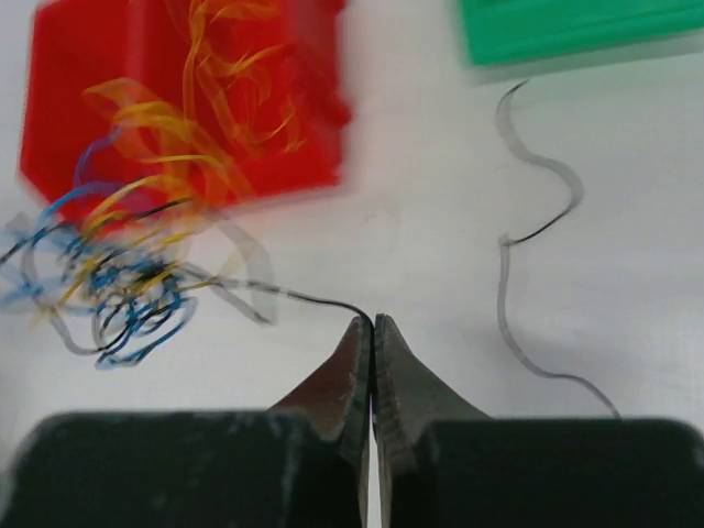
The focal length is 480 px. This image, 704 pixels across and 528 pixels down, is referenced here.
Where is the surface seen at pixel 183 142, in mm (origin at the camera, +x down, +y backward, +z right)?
(-81, -320, -113)

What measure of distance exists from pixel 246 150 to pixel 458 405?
0.305 metres

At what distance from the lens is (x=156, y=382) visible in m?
0.369

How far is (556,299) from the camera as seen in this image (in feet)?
0.801

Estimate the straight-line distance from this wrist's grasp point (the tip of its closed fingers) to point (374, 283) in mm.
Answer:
146

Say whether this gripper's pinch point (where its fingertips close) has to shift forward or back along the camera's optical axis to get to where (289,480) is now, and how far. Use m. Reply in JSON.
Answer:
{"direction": "back", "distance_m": 0.118}

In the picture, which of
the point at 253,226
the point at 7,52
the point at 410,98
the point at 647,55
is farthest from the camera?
the point at 7,52

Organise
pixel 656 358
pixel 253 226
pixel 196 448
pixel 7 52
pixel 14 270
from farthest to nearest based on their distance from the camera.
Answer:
1. pixel 7 52
2. pixel 14 270
3. pixel 253 226
4. pixel 656 358
5. pixel 196 448

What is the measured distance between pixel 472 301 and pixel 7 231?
19.12 inches

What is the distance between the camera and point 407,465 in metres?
0.042

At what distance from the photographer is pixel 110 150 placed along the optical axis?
0.409 metres

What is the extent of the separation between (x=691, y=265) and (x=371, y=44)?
0.239 meters

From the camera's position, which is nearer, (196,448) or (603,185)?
(196,448)

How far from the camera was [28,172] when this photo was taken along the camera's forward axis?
35.5cm

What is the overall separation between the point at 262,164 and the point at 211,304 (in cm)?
11.8

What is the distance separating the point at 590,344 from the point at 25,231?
515 mm

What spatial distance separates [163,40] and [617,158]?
0.955ft

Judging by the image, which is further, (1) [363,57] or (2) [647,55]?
(1) [363,57]

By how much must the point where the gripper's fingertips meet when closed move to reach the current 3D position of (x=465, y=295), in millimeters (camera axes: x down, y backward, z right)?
(0, -118, 59)

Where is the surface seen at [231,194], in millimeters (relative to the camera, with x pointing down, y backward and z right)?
(-47, -321, -81)

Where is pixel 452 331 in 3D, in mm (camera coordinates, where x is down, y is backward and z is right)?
(39, -268, 57)

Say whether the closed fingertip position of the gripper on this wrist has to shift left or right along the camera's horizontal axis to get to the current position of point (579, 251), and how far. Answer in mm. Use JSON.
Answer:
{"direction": "right", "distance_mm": 114}

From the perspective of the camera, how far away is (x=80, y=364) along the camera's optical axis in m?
0.413

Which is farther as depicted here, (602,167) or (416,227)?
(416,227)

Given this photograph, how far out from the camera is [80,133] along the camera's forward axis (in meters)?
0.389

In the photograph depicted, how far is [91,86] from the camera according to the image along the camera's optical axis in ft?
1.323

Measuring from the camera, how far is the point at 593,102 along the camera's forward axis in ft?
0.822
